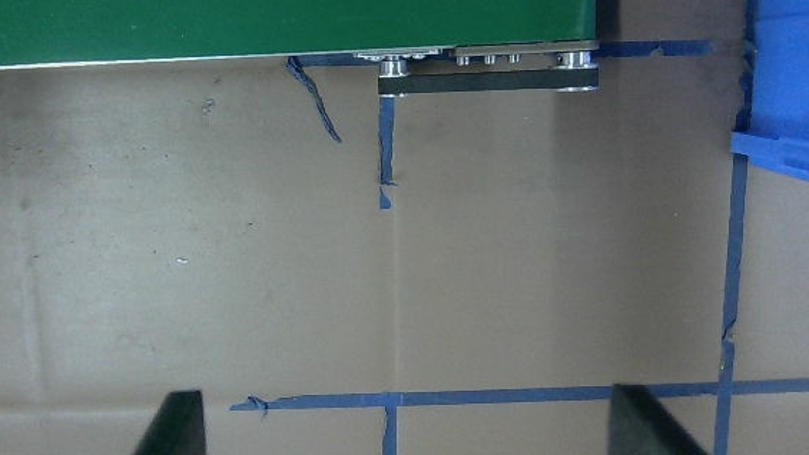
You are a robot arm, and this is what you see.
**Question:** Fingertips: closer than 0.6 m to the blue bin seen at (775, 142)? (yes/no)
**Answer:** Yes.

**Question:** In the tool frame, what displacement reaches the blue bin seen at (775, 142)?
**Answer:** 0.236 m to the right; 0.049 m up; 0.234 m forward.

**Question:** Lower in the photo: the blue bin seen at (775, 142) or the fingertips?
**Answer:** The fingertips.

